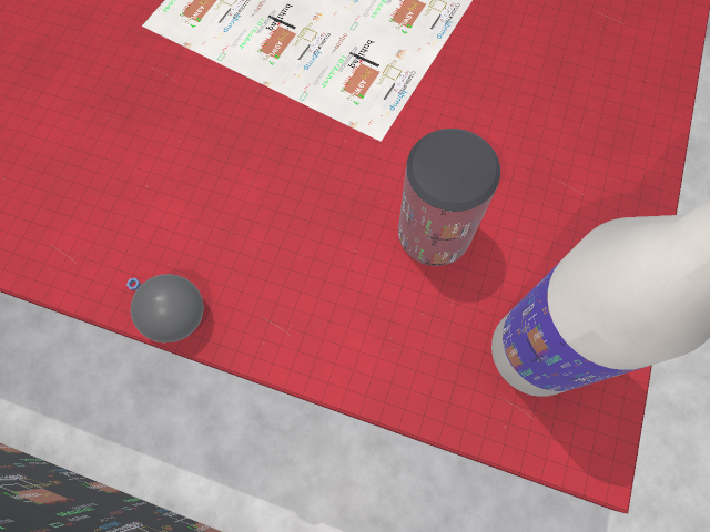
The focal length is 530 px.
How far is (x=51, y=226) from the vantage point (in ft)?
1.627

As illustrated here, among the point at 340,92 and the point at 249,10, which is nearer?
the point at 340,92

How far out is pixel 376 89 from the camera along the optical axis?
537 mm

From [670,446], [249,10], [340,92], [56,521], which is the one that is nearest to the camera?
[340,92]

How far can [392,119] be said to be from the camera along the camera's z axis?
20.64 inches

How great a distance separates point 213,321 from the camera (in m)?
0.461

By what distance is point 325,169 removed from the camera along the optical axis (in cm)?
50.8

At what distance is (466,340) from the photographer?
0.449 metres

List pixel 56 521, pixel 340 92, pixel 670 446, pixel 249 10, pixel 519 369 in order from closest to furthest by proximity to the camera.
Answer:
pixel 519 369
pixel 340 92
pixel 249 10
pixel 56 521
pixel 670 446

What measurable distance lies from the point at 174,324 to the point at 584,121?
42.4 cm

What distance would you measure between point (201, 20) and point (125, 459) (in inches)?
34.45

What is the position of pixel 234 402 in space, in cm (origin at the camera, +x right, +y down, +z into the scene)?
(-25.0, 28.5, 109.8)

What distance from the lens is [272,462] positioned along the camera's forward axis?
105.8cm

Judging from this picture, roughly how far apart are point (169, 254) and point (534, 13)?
0.452m

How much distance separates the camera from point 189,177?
50.9 cm

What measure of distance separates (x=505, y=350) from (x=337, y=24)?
1.264 ft

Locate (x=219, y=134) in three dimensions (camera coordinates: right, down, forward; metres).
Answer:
(-0.135, -0.131, 0.524)

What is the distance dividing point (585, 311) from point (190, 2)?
53.6 centimetres

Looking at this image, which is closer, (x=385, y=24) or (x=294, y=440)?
(x=385, y=24)

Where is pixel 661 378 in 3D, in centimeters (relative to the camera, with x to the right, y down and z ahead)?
(63.4, 23.3, 109.1)

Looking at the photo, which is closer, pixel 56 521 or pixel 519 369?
pixel 519 369

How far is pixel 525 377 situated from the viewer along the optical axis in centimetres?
39.3

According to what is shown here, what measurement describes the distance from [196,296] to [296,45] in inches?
11.61
